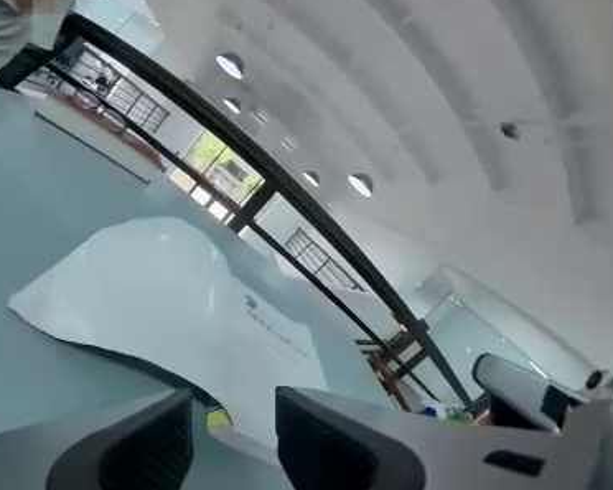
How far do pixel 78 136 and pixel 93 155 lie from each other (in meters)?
0.066

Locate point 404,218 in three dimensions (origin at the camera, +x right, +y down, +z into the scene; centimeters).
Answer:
(216.2, -59.3, 560.3)

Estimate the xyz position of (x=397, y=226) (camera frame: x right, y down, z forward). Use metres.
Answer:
(2.007, -0.410, 5.592)

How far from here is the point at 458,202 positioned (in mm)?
4746

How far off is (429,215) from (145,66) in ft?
17.710

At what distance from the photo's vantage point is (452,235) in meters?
4.449

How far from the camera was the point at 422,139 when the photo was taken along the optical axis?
183.66 inches

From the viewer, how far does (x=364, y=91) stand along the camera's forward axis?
4.580 meters

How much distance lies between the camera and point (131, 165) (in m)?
0.435

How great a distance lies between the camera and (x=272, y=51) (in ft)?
15.868

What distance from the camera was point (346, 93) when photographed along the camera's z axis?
4913 mm

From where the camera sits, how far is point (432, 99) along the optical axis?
373.5cm

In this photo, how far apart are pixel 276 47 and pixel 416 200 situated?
4414 mm

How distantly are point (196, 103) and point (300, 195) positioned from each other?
0.515m

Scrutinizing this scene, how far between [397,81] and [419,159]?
1771mm

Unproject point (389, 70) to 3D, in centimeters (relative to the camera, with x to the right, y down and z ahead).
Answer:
(147.0, -283.2, 378.9)

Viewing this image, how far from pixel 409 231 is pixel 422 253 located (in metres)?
0.692

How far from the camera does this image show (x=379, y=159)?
6219 millimetres
